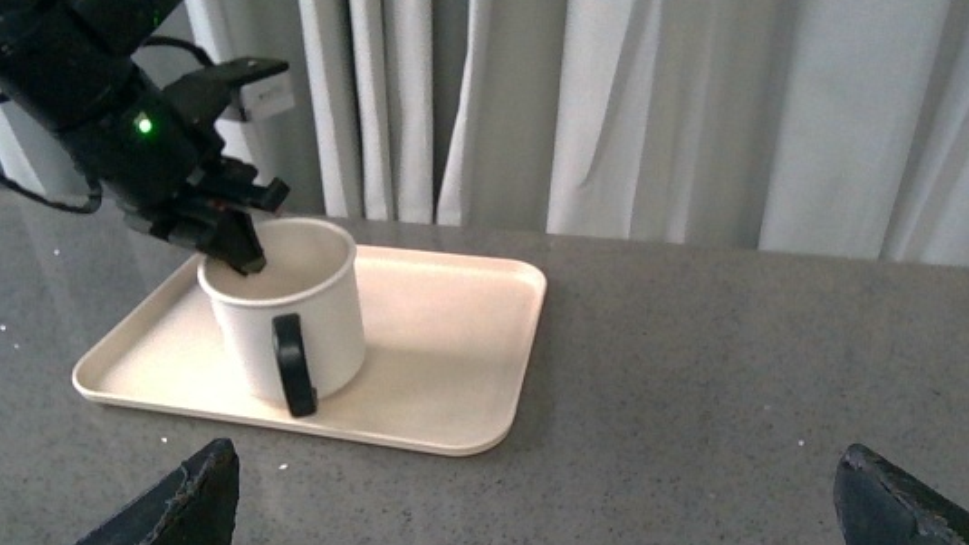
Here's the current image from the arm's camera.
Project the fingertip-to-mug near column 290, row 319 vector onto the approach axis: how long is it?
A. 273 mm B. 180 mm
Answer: A
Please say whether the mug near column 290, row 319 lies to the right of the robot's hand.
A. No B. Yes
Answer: A
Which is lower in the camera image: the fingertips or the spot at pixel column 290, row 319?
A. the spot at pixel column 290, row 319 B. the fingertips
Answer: B
